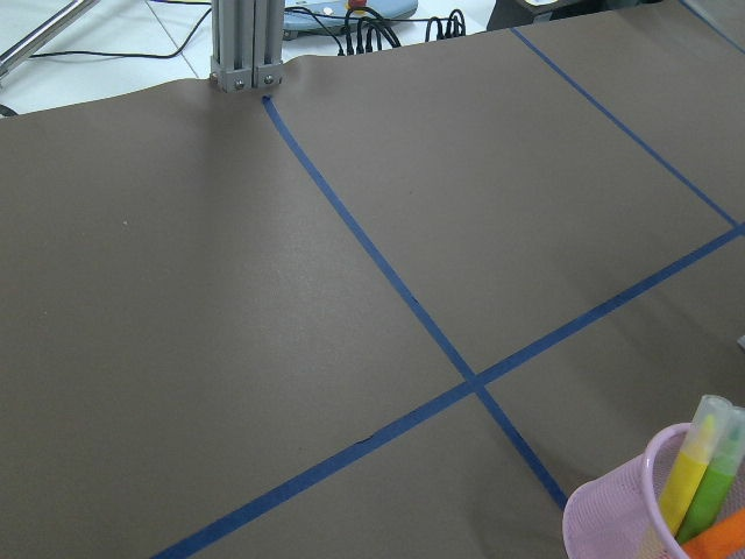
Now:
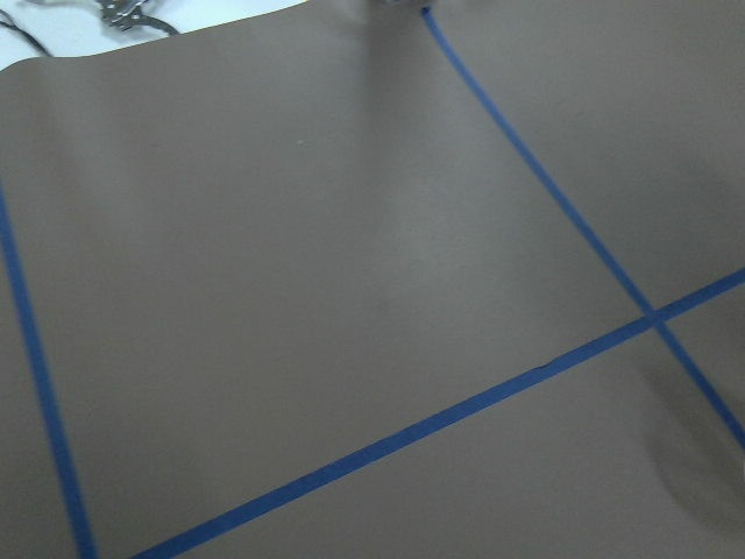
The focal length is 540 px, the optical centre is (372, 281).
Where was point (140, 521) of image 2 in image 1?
out of view
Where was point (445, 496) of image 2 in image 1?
out of view
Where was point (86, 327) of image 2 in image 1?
out of view
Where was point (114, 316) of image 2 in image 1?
out of view
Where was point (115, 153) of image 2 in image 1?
out of view
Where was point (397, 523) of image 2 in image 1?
out of view
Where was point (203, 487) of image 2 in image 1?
out of view
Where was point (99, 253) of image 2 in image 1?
out of view
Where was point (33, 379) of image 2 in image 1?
out of view
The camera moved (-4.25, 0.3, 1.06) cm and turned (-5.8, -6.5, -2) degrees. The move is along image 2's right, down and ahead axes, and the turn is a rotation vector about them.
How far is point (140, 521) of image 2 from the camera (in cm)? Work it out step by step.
Same point in image 1: out of view, so can't triangulate
Depth ~ 30.0 cm
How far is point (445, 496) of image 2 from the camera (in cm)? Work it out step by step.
Same point in image 1: out of view, so can't triangulate
Depth ~ 32.6 cm
